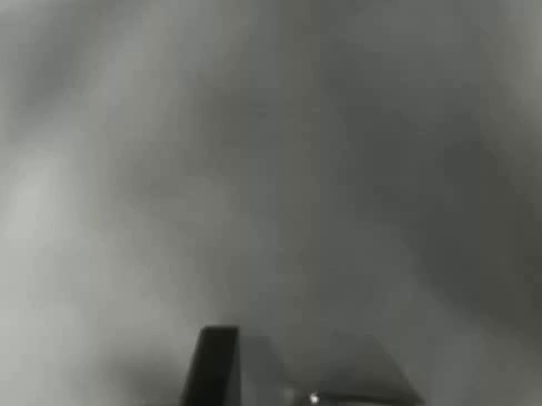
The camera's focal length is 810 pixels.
Q1. What distance separates the point at (202, 161) from the camera? Round it.
A1. approximately 0.16 metres

Q2. How far is the point at (301, 179) to the point at (64, 347)? Round it.
A2. approximately 0.06 metres

Q3. Quick sanity check: the point at (367, 342) more than 0.4 metres out from the camera? (Y/N)
A3. N

Q4. what depth is the point at (64, 347) at
Round it.
A4. approximately 0.17 metres

Q5. If I'm looking through this camera, how far away is the point at (424, 199)? Round it.
A5. approximately 0.16 metres

Q6. I'd like the distance from the camera to the point at (156, 12). Round it.
A6. approximately 0.16 metres

Q7. What is the distance between the camera and the point at (301, 179)? Round it.
A7. approximately 0.16 metres

Q8. Find the depth of the point at (199, 143). Round it.
A8. approximately 0.16 metres

